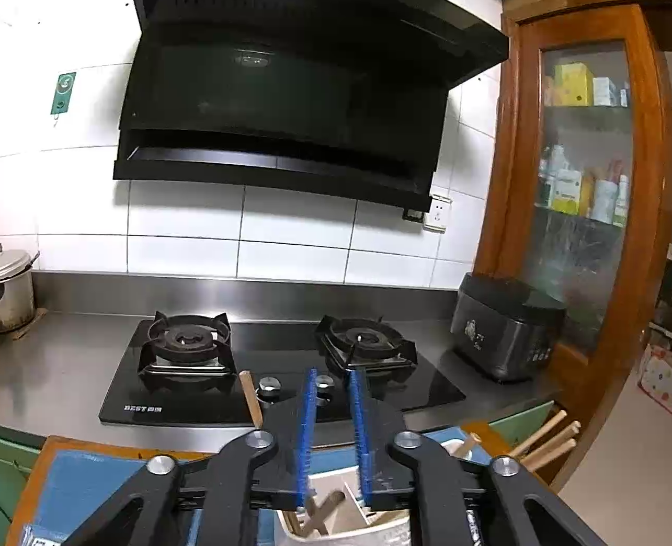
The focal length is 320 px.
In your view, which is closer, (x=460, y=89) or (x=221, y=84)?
(x=221, y=84)

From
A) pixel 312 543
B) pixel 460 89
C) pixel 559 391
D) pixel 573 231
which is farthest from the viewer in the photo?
pixel 460 89

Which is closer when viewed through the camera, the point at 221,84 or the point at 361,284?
the point at 221,84

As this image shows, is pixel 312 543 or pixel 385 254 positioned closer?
pixel 312 543

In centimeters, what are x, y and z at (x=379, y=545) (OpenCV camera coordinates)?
(3.6, 21.8, 18.9)

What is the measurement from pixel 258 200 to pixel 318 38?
470 millimetres

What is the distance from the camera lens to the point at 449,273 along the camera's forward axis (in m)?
1.135

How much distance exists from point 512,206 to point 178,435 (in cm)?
118.6

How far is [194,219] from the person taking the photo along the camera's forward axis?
812 millimetres

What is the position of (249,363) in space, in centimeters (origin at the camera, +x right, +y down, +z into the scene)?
(-19.4, 20.0, 68.2)

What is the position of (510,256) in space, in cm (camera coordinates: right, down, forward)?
(62.6, -6.8, 103.9)

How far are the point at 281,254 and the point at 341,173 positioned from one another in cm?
28.7

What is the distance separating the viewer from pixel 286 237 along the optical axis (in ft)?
2.993

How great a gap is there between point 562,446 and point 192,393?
1.900ft

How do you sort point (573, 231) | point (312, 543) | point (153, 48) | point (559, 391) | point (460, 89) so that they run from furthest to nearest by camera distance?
1. point (460, 89)
2. point (573, 231)
3. point (559, 391)
4. point (153, 48)
5. point (312, 543)

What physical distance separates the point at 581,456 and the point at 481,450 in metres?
0.808

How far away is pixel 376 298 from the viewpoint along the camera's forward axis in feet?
3.384

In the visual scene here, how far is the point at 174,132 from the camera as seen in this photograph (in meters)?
0.693

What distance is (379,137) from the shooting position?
0.825 meters

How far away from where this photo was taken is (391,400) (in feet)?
2.043

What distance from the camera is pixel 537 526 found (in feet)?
0.141

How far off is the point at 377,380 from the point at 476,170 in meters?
0.831

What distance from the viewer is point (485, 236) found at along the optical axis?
43.93 inches
